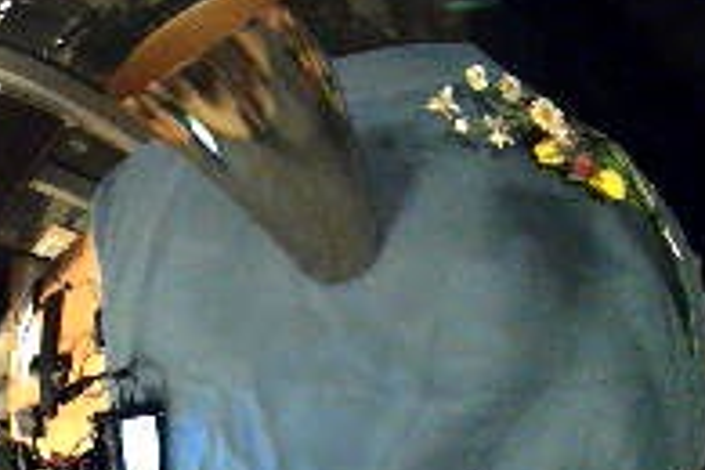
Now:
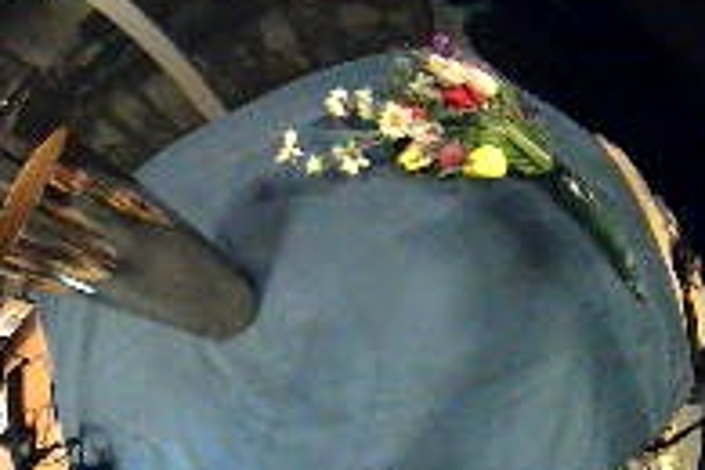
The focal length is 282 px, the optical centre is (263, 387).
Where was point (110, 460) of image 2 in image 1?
[163, 400]
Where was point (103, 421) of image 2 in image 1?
[159, 355]
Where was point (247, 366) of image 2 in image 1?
[354, 317]
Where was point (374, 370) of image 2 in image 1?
[491, 350]
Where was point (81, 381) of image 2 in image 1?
[138, 309]
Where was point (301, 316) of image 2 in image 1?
[423, 275]
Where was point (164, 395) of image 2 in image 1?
[243, 336]
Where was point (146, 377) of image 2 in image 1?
[223, 313]
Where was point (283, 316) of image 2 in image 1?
[403, 271]
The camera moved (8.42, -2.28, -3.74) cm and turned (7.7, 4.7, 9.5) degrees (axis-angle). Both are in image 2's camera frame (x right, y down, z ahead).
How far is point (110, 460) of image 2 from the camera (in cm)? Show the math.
In image 1: (163, 400)
Lens distortion: too large to triangulate
Estimated depth ≈ 45.3 cm
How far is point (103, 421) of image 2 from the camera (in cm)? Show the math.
In image 1: (159, 355)
Lens distortion: too large to triangulate
Estimated depth ≈ 46.0 cm
